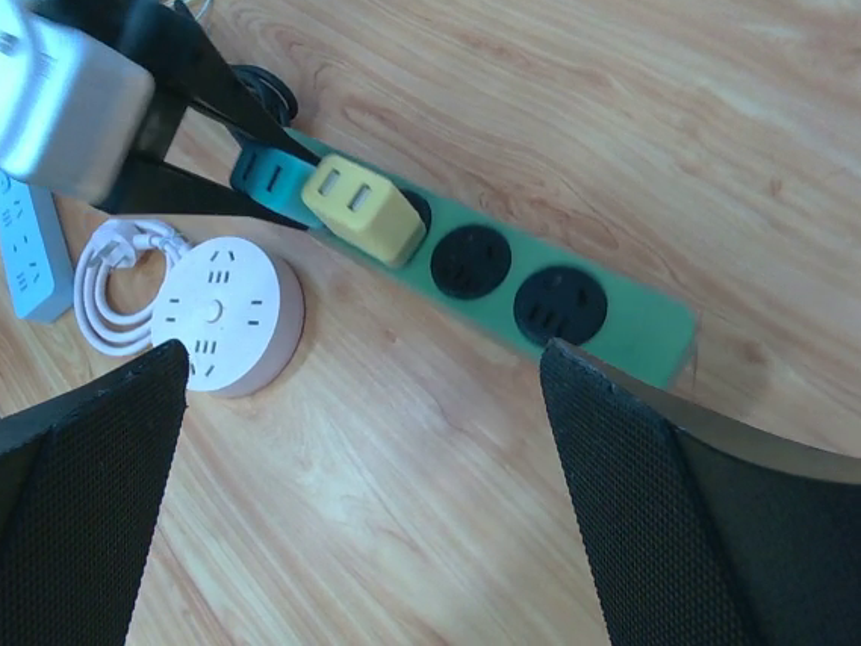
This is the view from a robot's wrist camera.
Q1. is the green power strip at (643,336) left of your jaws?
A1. no

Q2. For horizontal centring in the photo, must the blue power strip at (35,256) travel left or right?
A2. right

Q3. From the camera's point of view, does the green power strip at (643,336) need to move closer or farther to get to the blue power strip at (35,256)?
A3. farther

